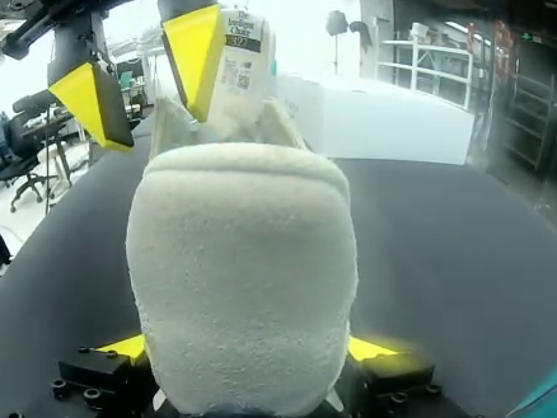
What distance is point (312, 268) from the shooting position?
0.062m

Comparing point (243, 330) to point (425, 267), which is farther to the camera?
point (425, 267)

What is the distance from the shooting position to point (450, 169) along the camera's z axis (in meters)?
0.376

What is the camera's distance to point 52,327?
0.123 m

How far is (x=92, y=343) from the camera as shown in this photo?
0.394 ft

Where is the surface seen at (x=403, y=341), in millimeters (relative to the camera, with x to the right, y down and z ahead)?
(76, 75, 132)

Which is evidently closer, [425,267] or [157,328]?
[157,328]

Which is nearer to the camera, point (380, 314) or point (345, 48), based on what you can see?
point (380, 314)

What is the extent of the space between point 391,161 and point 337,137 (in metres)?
0.093

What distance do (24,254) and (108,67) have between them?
24.2 centimetres

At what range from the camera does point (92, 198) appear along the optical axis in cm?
28.1

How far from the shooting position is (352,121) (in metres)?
0.347

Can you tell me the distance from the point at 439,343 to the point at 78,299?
0.815 ft

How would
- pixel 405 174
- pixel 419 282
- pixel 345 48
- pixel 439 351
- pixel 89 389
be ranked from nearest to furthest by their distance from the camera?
pixel 89 389
pixel 439 351
pixel 419 282
pixel 405 174
pixel 345 48

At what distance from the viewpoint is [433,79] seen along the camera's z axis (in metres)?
3.329

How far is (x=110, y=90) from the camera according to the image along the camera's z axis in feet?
0.280

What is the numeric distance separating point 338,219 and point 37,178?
314.8 cm

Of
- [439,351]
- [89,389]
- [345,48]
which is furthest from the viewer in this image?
[345,48]

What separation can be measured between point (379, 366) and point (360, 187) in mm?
248

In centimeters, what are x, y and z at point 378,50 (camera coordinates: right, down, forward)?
(188.1, -294.4, 406.9)

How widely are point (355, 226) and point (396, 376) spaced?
176 mm

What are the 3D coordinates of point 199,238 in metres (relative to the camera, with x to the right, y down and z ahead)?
(-0.018, 0.006, 0.059)

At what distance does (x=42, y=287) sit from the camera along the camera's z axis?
152mm
